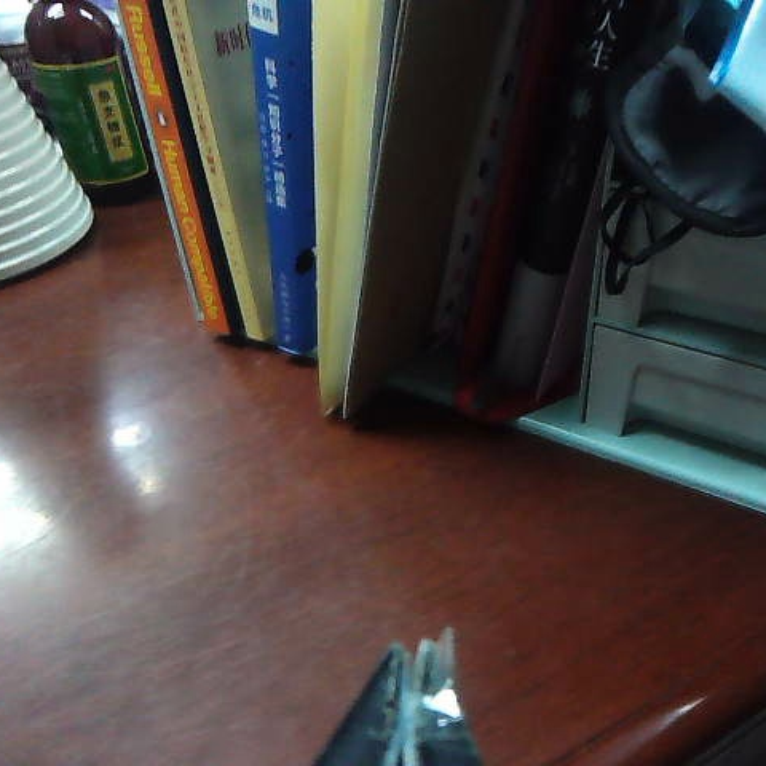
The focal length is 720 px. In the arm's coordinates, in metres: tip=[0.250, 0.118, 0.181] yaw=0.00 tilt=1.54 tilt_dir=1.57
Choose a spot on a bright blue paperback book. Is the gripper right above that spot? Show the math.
Bright blue paperback book: pixel (286, 177)
Where the gripper would land: below the image
Error right in the image ≈ -0.083 m
Error up in the image ≈ 0.264 m
Image right, in the arm's axes = (cos(yaw), sin(yaw)) = (cos(0.00), sin(0.00)) = (1.000, 0.000)
Image up, in the arm's axes = (-sin(yaw), cos(yaw)) = (0.000, 1.000)
Move = error right × image right + error up × image up = -0.083 × (1.000, 0.000) + 0.264 × (0.000, 1.000) = (-0.083, 0.264) m
Goal = tip + move = (0.250, 0.118) + (-0.083, 0.264) = (0.167, 0.382) m
Distance to move = √((-0.083)² + 0.264²) = 0.277 m
Lined up (within 0.02 m)? 0.277 ≥ 0.02, so no
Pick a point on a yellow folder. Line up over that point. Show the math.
Yellow folder: pixel (345, 192)
Where the gripper would land: below the image
Error right in the image ≈ -0.045 m
Error up in the image ≈ 0.210 m
Image right, in the arm's axes = (cos(yaw), sin(yaw)) = (cos(0.00), sin(0.00)) = (1.000, 0.000)
Image up, in the arm's axes = (-sin(yaw), cos(yaw)) = (0.000, 1.000)
Move = error right × image right + error up × image up = -0.045 × (1.000, 0.000) + 0.210 × (0.000, 1.000) = (-0.045, 0.210) m
Goal = tip + move = (0.250, 0.118) + (-0.045, 0.210) = (0.205, 0.328) m
Distance to move = √((-0.045)² + 0.210²) = 0.215 m
Lined up already (within 0.02 m)? 0.215 ≥ 0.02, so no
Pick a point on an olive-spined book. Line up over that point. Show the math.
Olive-spined book: pixel (222, 160)
Where the gripper would land: below the image
Error right in the image ≈ -0.117 m
Error up in the image ≈ 0.283 m
Image right, in the arm's axes = (cos(yaw), sin(yaw)) = (cos(0.00), sin(0.00)) = (1.000, 0.000)
Image up, in the arm's axes = (-sin(yaw), cos(yaw)) = (0.000, 1.000)
Move = error right × image right + error up × image up = -0.117 × (1.000, 0.000) + 0.283 × (0.000, 1.000) = (-0.117, 0.283) m
Goal = tip + move = (0.250, 0.118) + (-0.117, 0.283) = (0.133, 0.401) m
Distance to move = √((-0.117)² + 0.283²) = 0.306 m
Lined up already (within 0.02 m)? 0.306 ≥ 0.02, so no
